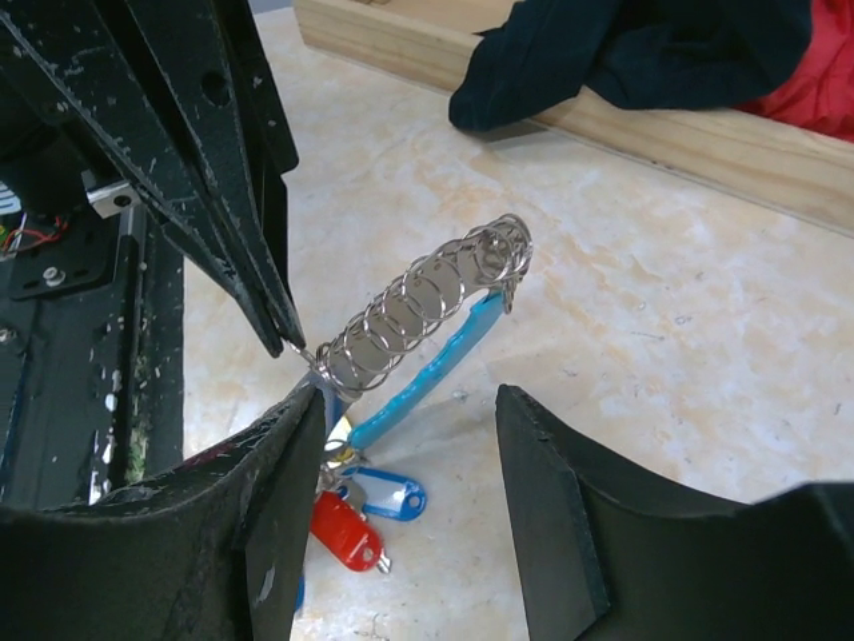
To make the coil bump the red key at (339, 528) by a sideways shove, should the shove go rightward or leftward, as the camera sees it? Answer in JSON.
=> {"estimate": "leftward"}
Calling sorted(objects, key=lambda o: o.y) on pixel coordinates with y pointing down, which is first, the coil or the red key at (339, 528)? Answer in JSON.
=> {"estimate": "the coil"}
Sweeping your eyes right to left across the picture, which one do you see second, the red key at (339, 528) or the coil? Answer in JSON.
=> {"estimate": "the red key"}
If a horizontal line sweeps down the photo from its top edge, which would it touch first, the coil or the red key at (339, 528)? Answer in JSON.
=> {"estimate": "the coil"}
